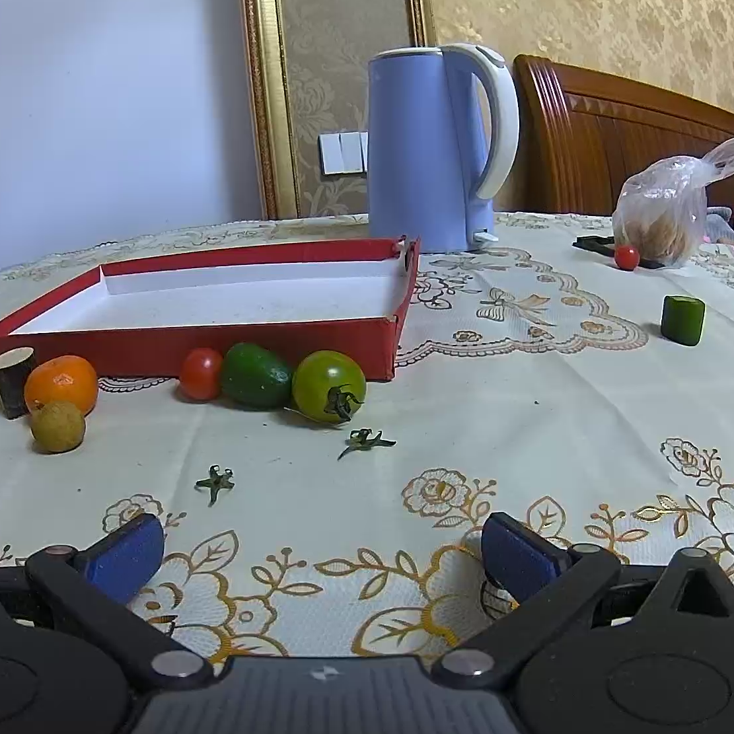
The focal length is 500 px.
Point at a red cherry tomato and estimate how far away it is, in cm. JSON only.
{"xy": [201, 373], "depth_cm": 25.5}
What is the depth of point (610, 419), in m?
0.206
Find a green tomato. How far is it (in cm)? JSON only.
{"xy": [328, 386], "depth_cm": 21.8}
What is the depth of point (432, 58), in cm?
40.8
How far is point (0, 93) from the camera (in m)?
0.801
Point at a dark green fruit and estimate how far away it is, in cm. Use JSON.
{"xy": [257, 376], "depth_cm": 23.9}
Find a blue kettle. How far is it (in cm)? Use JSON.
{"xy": [439, 152], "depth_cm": 45.3}
